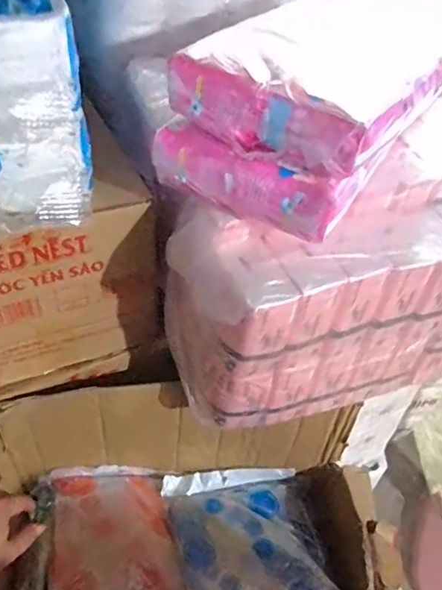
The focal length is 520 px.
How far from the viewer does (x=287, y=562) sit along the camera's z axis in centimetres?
69.9

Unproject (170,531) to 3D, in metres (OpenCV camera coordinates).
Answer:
(-0.073, 0.341, 0.724)

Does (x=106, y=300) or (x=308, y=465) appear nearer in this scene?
(x=106, y=300)

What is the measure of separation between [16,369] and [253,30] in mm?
454

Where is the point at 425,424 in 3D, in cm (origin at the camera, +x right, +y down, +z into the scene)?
(68.4, 43.4, 174.2)

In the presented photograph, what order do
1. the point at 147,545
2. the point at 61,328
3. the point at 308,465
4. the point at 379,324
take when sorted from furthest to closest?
the point at 308,465
the point at 147,545
the point at 61,328
the point at 379,324

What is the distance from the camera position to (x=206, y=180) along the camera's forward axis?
1.559 ft

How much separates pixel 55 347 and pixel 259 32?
0.411 meters

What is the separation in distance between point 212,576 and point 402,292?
1.499ft

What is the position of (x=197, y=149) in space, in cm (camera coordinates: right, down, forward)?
(-2.1, -12.6, 46.5)

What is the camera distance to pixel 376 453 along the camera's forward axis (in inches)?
42.13

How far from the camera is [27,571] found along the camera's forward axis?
67.5 cm

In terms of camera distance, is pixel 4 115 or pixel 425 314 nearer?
pixel 4 115

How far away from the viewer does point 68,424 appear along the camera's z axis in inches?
27.03

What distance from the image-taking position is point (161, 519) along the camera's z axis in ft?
2.410

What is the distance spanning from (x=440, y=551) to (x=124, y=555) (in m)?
1.100

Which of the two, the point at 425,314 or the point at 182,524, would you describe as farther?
the point at 182,524

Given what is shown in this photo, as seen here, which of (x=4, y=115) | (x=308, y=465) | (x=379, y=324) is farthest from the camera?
(x=308, y=465)

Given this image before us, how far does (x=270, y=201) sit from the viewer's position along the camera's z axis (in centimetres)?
45.1

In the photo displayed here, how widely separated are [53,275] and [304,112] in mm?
315

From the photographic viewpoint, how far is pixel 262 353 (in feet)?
1.649

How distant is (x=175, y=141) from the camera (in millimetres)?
474

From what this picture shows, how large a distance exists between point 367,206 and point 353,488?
0.418m
